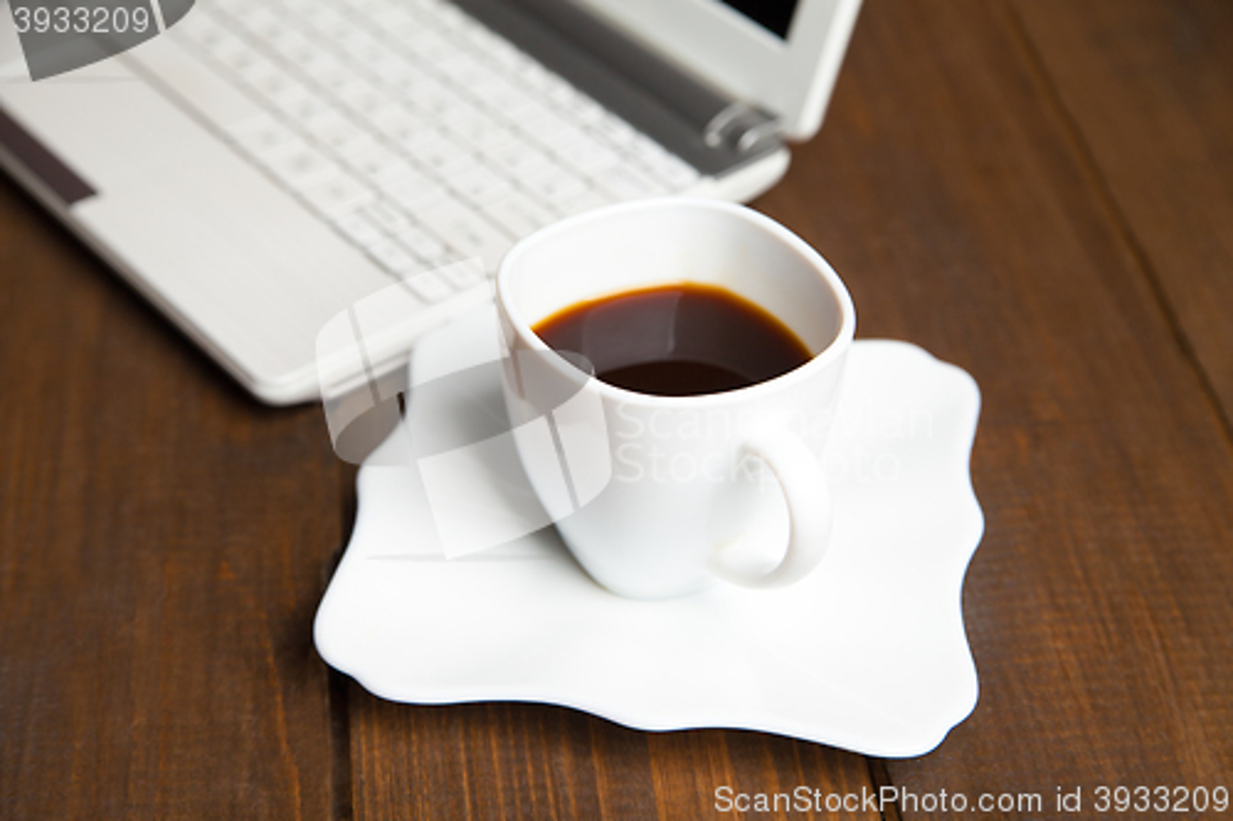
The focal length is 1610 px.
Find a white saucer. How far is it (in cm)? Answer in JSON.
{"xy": [711, 639], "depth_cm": 38.9}
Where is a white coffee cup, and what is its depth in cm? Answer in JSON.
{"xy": [679, 449], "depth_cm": 35.9}
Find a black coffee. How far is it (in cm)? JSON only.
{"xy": [676, 341], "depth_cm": 41.0}
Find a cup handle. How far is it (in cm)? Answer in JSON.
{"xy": [797, 511], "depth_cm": 35.8}
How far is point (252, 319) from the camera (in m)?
0.453
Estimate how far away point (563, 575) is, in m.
0.403
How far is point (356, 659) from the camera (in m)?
0.370
